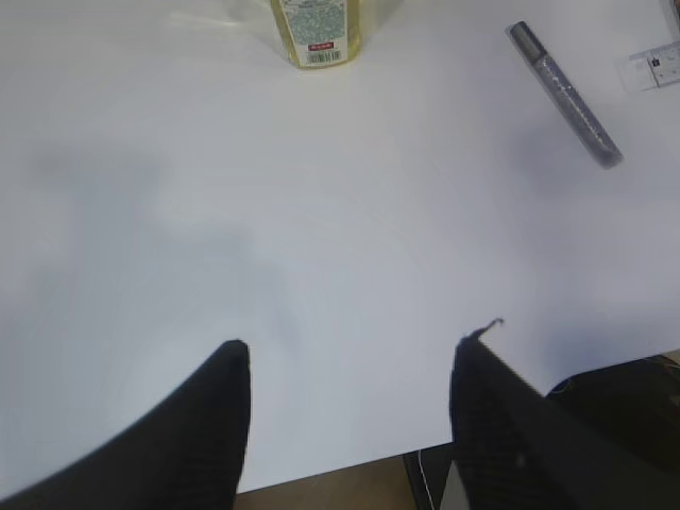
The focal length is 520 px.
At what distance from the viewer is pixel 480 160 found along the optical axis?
0.396 m

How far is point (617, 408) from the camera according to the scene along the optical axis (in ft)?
1.209

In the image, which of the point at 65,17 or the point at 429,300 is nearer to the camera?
the point at 429,300

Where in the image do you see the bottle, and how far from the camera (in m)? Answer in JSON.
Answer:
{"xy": [316, 26], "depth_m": 0.346}

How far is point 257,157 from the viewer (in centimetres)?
40.3

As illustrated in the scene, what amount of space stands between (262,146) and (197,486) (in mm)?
342

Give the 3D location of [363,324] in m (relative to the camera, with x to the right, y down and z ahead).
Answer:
(0.017, 0.063, 0.382)

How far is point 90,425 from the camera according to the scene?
38.0 cm

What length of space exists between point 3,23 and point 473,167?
1.299ft

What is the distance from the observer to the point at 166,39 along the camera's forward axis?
420mm

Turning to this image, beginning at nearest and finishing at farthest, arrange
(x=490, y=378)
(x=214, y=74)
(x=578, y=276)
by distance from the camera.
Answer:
1. (x=490, y=378)
2. (x=578, y=276)
3. (x=214, y=74)

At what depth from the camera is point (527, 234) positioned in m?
0.387

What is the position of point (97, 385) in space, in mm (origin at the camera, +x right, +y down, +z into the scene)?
(-178, 107, 384)

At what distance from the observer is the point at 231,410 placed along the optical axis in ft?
0.332

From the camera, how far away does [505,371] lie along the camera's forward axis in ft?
0.331

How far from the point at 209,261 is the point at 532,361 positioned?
246 mm

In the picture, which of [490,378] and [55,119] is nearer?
[490,378]

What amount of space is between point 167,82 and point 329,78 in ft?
0.421
